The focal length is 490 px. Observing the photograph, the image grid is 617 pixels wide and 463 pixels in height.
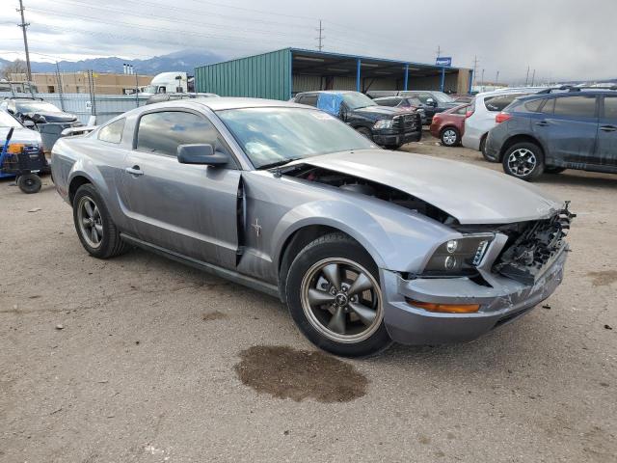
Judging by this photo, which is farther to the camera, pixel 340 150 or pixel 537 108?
pixel 537 108

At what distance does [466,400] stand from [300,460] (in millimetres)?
983

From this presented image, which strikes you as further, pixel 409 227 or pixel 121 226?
pixel 121 226

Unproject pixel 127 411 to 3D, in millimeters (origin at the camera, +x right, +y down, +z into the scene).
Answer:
(-930, 925, 2512)

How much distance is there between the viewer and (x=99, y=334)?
11.0 feet

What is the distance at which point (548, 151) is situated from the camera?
28.6ft

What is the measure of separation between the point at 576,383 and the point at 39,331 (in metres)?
3.45

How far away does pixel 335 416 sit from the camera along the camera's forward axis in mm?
2473

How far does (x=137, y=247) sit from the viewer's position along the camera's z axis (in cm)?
476

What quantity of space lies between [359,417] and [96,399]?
4.57 ft

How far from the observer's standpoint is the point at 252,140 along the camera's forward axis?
11.8ft

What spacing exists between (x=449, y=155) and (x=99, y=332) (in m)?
11.7

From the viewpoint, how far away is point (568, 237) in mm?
5637

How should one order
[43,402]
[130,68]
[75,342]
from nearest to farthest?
[43,402]
[75,342]
[130,68]

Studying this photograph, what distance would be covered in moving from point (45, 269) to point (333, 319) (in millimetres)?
3115

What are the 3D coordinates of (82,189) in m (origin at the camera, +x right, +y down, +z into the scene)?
(-2.20, -0.41, 4.75)

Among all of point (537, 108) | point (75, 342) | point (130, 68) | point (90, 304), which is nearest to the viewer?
point (75, 342)

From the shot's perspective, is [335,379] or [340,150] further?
[340,150]

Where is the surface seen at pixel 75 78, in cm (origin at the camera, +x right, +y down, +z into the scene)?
(-2267, -1488, 4753)

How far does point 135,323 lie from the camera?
11.5ft

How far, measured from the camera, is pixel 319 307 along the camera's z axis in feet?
9.98

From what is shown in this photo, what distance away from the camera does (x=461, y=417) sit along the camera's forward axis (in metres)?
2.46

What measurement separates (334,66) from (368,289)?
30.4 m
